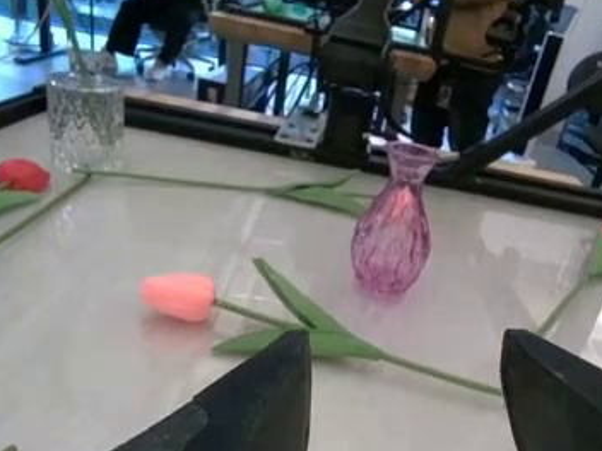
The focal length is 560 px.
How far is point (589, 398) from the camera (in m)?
0.074
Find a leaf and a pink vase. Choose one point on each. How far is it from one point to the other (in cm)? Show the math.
Leaf: at (295, 299), depth ≈ 35.4 cm
Pink vase: at (390, 245), depth ≈ 40.4 cm
Offset in the image plane ≈ 7.4 cm
Depth offset = 40.4 - 35.4 = 5.0 cm
Distance = √(offset in the image plane² + depth offset²) = √(7.4² + 5.0²) = 8.9 cm
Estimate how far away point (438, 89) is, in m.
1.945
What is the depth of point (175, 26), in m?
3.604
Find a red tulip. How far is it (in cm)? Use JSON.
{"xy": [17, 171], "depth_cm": 45.3}
